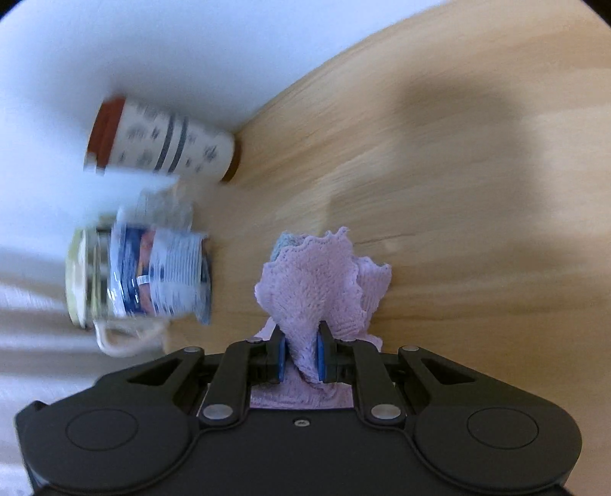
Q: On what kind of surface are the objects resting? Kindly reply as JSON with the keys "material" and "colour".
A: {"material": "wood", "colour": "light brown"}
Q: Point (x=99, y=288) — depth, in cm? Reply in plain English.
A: The camera is 34.9 cm from point (x=99, y=288).
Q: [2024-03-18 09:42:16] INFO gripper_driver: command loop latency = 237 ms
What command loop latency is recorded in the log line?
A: The recorded command loop latency is 237 ms.
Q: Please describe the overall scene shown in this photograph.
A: A black two-fingered gripper is positioned at a crumpled, pale purple cloth on a wooden surface. To the left are a patterned cylindrical container with reddish-brown ends and a printed plastic packet beside a pale, handled container. A pale background is visible behind them.
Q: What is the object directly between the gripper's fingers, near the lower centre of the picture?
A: It is a crumpled light purple cloth with a scalloped edge.
